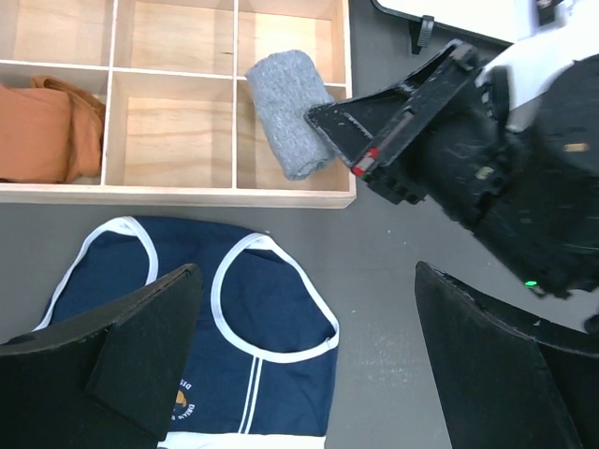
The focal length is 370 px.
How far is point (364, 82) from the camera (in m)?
0.418
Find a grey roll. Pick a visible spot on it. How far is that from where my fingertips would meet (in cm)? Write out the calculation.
Where the fingertips would meet: at (306, 272), depth ≈ 14.9 cm
Grey roll: at (285, 81), depth ≈ 28.3 cm
Ahead = object depth − fingertip depth = 28.3 − 14.9 = 13.4 cm
Right of the fingertips ≈ -1.5 cm
Down from the fingertips ≈ -13.0 cm
Straight-line distance = √(ahead² + right² + down²) = √(13.4² + (-1.5)² + (-13.0)²) = 18.7 cm
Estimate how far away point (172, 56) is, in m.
0.382
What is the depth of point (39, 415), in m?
0.063
